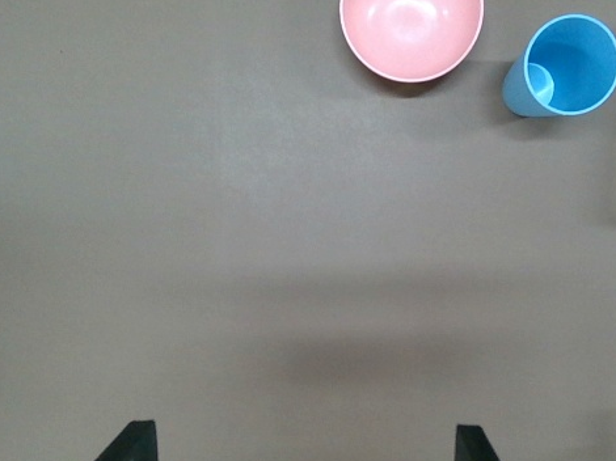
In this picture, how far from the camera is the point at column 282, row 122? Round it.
21 inches
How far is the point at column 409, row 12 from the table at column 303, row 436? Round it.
19 inches
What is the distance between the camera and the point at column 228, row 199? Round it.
22 inches
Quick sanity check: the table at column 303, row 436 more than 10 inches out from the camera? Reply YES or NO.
YES
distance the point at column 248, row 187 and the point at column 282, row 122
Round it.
3 inches
